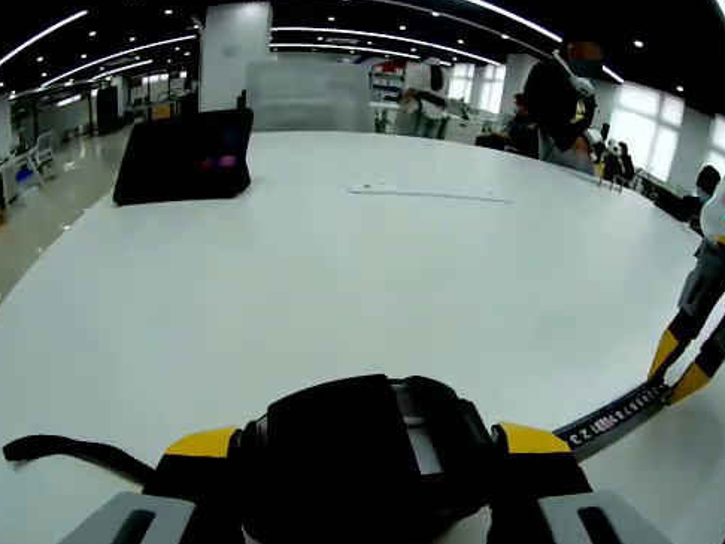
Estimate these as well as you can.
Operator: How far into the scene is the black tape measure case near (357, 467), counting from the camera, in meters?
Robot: That's 0.066 m.
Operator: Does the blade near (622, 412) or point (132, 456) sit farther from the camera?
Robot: I'd go with the blade near (622, 412).
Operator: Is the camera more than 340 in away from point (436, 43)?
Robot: no
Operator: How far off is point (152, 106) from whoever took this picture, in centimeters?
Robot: It's roughly 426.8 cm from the lens.
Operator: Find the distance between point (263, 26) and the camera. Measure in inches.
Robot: Somewhere near 150.6 in.
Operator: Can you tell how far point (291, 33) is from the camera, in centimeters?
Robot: 507.7 cm from the camera.
